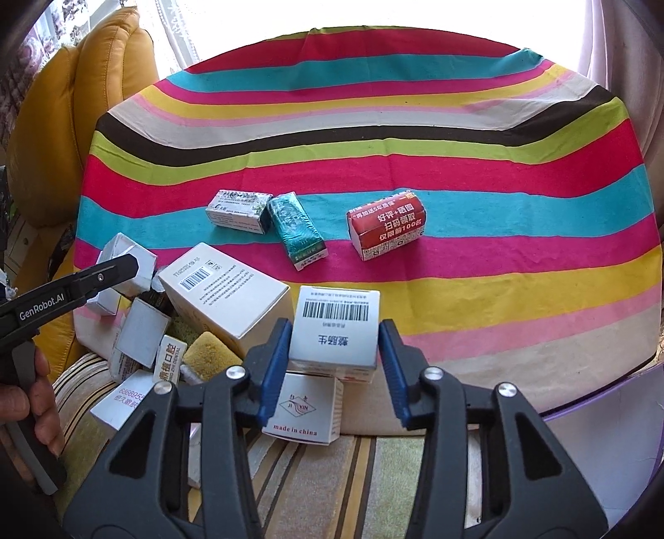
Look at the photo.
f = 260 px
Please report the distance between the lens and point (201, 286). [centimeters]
Approximately 15.3 cm
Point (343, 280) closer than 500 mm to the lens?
Yes
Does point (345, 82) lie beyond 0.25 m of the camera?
Yes
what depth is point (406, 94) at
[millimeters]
Approximately 398 mm
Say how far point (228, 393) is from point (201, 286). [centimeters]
Approximately 10.7 cm
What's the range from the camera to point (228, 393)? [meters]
Approximately 0.065 m
